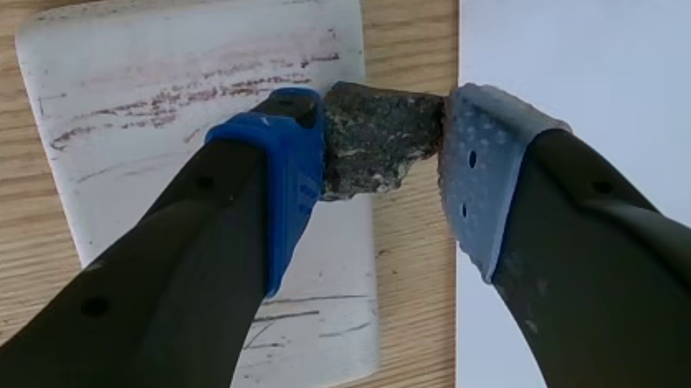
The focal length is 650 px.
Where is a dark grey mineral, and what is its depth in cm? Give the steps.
Position in the image: (379, 127)
Edges: (325, 141), (438, 143)
Size in the image = √((438 - 325)² + (143 - 141)²) = 113 px
Real size ≈ 2.3 cm
Distance = focal length × real size / size in the image = 650 × 2.3 / 113 = 13.2 cm
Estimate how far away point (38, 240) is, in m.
0.14
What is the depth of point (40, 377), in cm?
6.3
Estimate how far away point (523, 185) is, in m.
0.10
